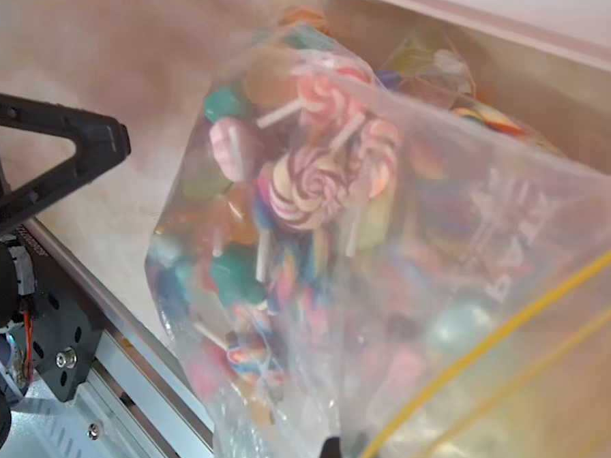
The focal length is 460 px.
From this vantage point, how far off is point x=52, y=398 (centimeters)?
36.0 centimetres
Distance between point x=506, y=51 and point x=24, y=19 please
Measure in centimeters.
37.6 centimetres
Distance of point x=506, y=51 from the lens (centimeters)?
17.9 centimetres
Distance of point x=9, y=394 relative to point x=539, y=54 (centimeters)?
43.5 centimetres
